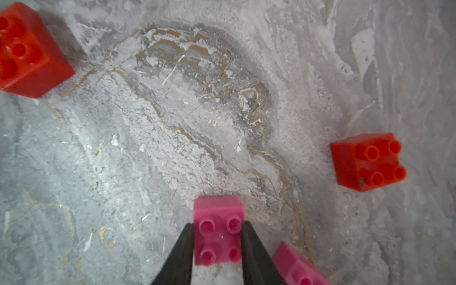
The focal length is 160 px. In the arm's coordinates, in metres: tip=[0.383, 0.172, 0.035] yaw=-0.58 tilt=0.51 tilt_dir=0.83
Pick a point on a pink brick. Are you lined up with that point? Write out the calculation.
Pink brick: at (218, 211)
Going straight down, the gripper lands at: (220, 231)
Error right in the picture ~ -0.002 m
Error up in the picture ~ 0.012 m
Picture right, in the arm's axes = (cos(yaw), sin(yaw)) = (cos(-0.58), sin(-0.58)) = (0.836, -0.548)
Picture up, in the arm's axes = (-sin(yaw), cos(yaw)) = (0.548, 0.836)
Move = error right * picture right + error up * picture up = -0.002 * (0.836, -0.548) + 0.012 * (0.548, 0.836) = (0.005, 0.011) m
Target = tip + move = (0.383, 0.172) + (0.005, 0.011) = (0.388, 0.183) m
Distance to move = sqrt(0.005**2 + 0.011**2) = 0.012 m
Lined up (within 0.02 m)? 0.012 < 0.02, so yes
